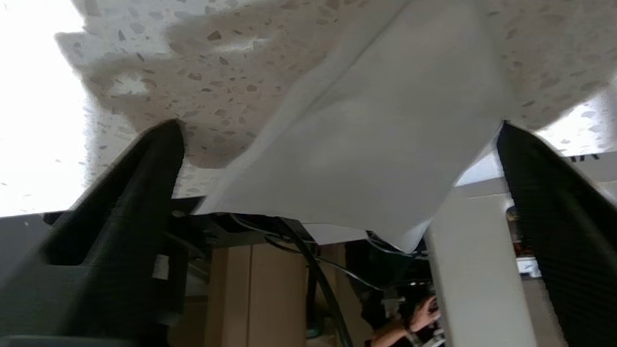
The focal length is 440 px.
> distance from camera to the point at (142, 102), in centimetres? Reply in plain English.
The camera is separated from the point at (142, 102) by 11.6 centimetres.
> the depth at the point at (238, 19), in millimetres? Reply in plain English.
The point at (238, 19) has a depth from the camera of 92 millimetres.
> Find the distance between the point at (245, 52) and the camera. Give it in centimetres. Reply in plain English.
The distance from the camera to the point at (245, 52) is 10.1 centimetres.
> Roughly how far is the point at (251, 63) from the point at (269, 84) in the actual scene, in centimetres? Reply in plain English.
Taking depth into account, the point at (251, 63) and the point at (269, 84) are 1.0 centimetres apart.
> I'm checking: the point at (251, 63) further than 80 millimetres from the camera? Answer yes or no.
Yes.
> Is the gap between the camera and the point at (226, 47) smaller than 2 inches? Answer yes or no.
No.
